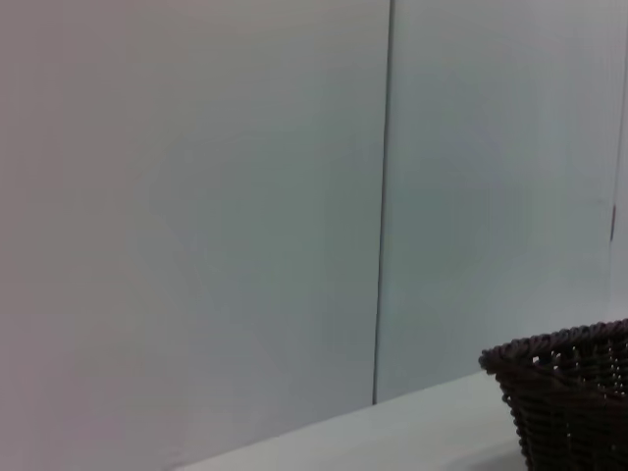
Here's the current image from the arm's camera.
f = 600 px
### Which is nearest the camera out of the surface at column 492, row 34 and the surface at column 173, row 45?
the surface at column 173, row 45

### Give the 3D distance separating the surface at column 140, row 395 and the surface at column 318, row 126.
~24.3 centimeters

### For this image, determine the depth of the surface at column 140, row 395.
~43.6 centimeters

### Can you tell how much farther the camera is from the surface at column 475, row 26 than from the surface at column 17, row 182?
~21.4 centimeters

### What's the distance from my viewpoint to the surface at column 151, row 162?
~38.4 centimeters

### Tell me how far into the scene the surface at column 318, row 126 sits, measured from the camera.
~47.2 centimeters

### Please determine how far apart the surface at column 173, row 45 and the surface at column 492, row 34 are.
~32.8 centimeters

